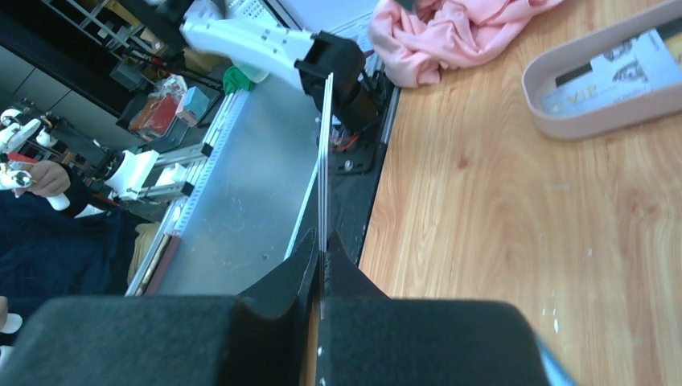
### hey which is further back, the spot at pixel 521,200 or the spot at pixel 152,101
The spot at pixel 152,101

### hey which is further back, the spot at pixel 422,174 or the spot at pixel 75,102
The spot at pixel 75,102

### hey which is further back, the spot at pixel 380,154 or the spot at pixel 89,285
The spot at pixel 89,285

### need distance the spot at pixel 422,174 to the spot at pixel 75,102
163.8 inches

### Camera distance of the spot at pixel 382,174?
19.1 inches

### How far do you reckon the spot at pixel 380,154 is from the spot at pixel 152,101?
144.4 inches

